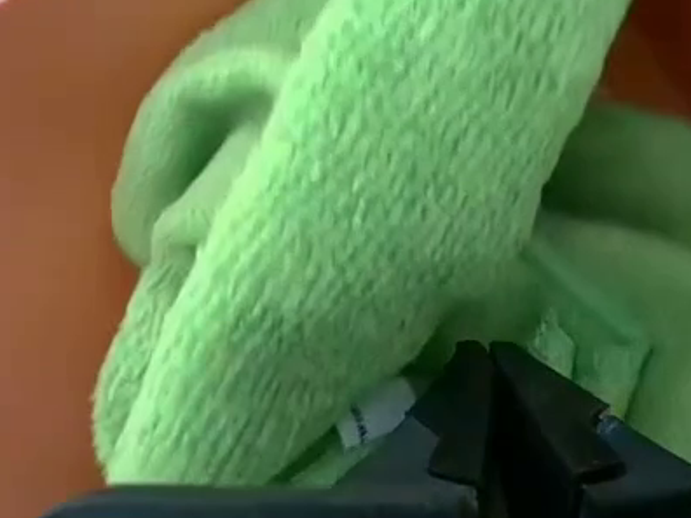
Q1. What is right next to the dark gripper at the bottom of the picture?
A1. A crumpled, fuzzy cloth is right next to the gripper.

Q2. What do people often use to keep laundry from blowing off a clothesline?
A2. Clothes pegs

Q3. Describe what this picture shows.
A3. A close-up of a crumpled, fuzzy light green cloth with a small white tag, lying on an orange-brown surface, with a dark gripper reaching in at the bottom.

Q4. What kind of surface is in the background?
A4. It is a smooth, plain orange-brown surface.

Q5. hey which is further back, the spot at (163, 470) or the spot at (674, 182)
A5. the spot at (674, 182)

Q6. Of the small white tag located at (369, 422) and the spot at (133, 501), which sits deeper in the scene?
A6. the small white tag located at (369, 422)

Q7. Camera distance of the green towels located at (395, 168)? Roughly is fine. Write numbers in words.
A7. eight centimetres

